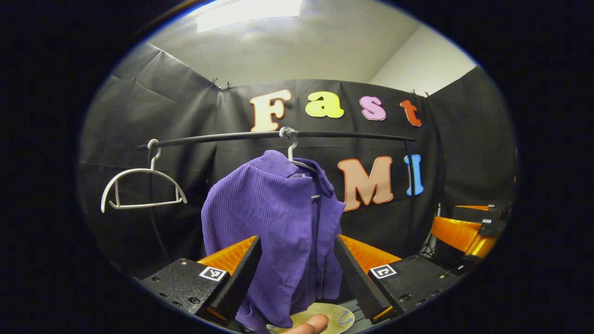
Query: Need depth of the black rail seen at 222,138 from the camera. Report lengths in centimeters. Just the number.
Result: 28.7
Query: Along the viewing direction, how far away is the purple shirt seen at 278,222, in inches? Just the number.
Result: 7.8
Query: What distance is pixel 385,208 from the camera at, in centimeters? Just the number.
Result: 65.0
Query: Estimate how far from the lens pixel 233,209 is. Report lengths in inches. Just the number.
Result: 7.0
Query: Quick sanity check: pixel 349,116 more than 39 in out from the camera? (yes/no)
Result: No
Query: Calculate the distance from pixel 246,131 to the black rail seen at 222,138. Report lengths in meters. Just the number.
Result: 0.508
